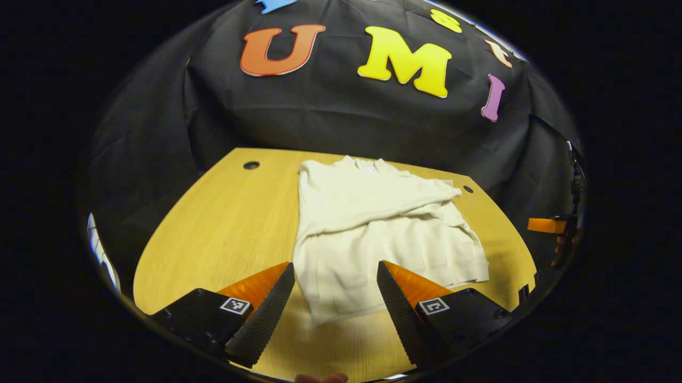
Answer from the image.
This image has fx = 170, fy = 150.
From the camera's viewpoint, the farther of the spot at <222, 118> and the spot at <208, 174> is the spot at <222, 118>.
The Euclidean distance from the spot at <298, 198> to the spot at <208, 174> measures 30.8 centimeters.
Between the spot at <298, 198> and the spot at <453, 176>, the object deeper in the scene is the spot at <453, 176>.
